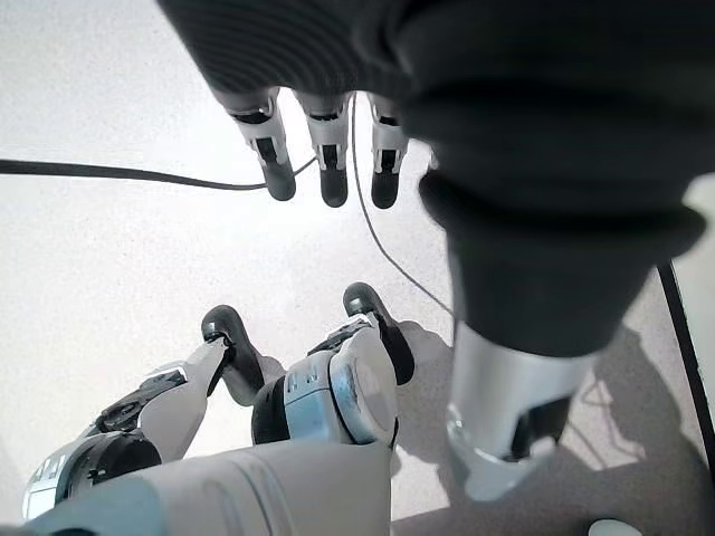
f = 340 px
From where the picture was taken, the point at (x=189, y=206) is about 26 inches away.
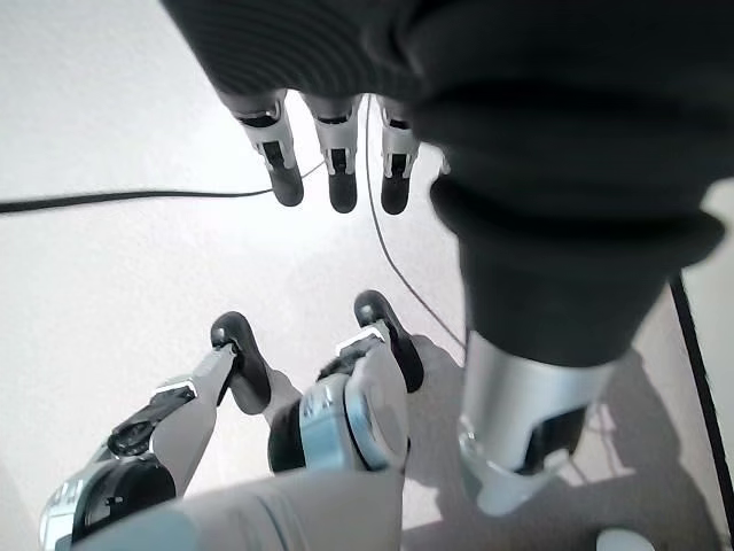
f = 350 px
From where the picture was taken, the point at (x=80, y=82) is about 27 inches away.
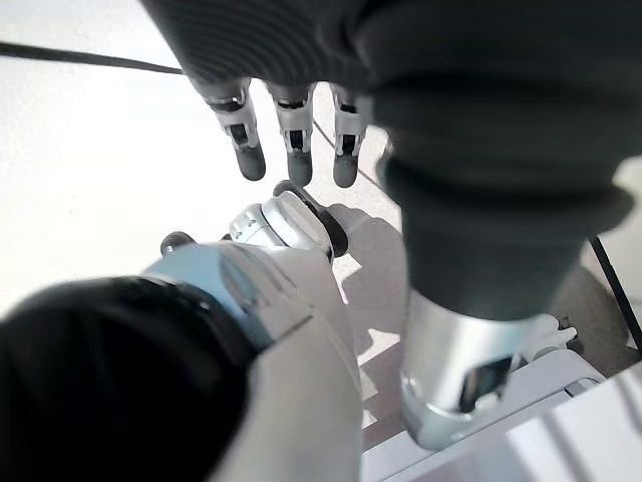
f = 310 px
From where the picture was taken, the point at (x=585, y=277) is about 25 inches away.
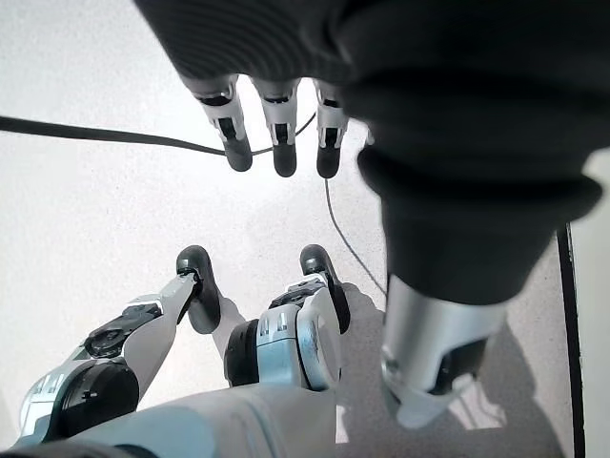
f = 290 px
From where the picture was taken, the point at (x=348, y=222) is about 24 inches away.
